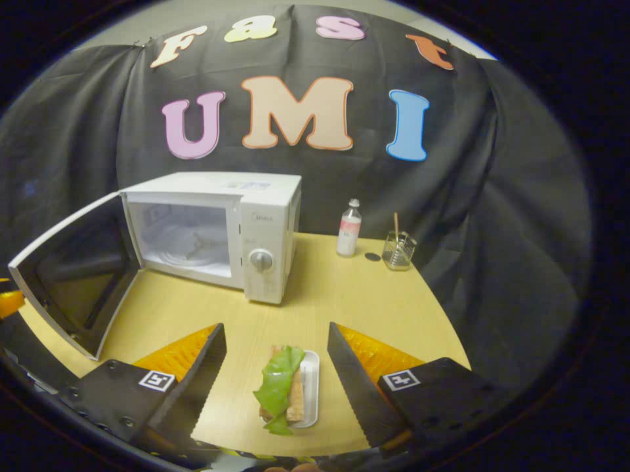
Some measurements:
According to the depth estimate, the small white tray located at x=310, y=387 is 25.1cm from the camera.
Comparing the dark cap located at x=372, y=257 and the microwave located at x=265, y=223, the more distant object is the dark cap.
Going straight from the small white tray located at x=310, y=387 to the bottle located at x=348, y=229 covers 47.3cm.
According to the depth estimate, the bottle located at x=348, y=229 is 61.1cm from the camera.
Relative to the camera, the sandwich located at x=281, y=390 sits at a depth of 16.2cm.
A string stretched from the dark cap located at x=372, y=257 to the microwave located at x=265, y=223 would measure 44.5cm.
